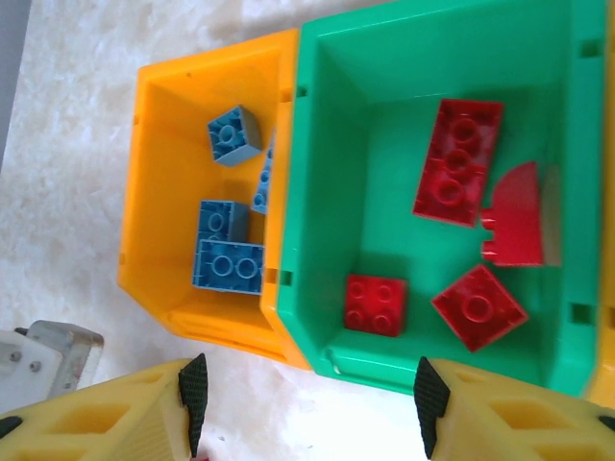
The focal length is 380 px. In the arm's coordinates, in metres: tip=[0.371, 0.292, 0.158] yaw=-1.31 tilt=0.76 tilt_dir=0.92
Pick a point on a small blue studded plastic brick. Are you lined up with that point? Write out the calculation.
Small blue studded plastic brick: pixel (233, 132)
Where the gripper would land if lowered straight down: (433, 321)
Error right in the picture ≈ -0.126 m
Error up in the picture ≈ 0.129 m
Picture right, in the arm's axes = (cos(yaw), sin(yaw)) = (cos(-1.31), sin(-1.31)) = (0.258, -0.966)
Picture up, in the arm's axes = (-sin(yaw), cos(yaw)) = (0.966, 0.258)
Move = error right * picture right + error up * picture up = -0.126 * (0.258, -0.966) + 0.129 * (0.966, 0.258) = (0.092, 0.155) m
Goal = tip + move = (0.371, 0.292) + (0.092, 0.155) = (0.463, 0.447) m
Length of the move = sqrt(0.092^2 + 0.155^2) = 0.180 m
Lined up (within 0.02 m)? 0.180 >= 0.02, so no
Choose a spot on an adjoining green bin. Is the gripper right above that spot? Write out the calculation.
Adjoining green bin: pixel (379, 66)
Where the gripper would land if lowered straight down: (433, 321)
Error right in the picture ≈ -0.011 m
Error up in the picture ≈ 0.136 m
Picture right, in the arm's axes = (cos(yaw), sin(yaw)) = (cos(-1.31), sin(-1.31)) = (0.258, -0.966)
Picture up, in the arm's axes = (-sin(yaw), cos(yaw)) = (0.966, 0.258)
Move = error right * picture right + error up * picture up = -0.011 * (0.258, -0.966) + 0.136 * (0.966, 0.258) = (0.129, 0.046) m
Goal = tip + move = (0.371, 0.292) + (0.129, 0.046) = (0.500, 0.338) m
Length of the move = sqrt(0.129^2 + 0.046^2) = 0.137 m
Lined up (within 0.02 m)? 0.137 >= 0.02, so no
